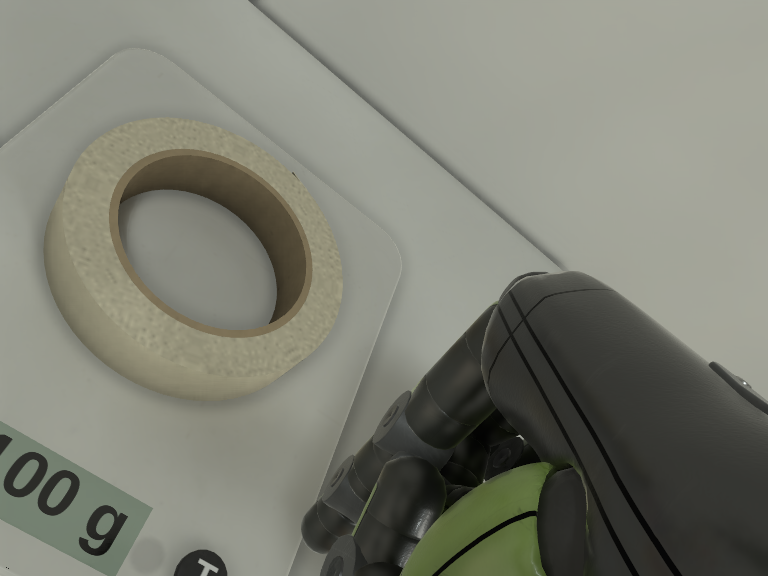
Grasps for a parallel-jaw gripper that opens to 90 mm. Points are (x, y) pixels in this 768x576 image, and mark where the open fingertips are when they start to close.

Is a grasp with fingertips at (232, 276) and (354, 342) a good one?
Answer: Yes

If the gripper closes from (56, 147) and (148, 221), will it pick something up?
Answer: Yes

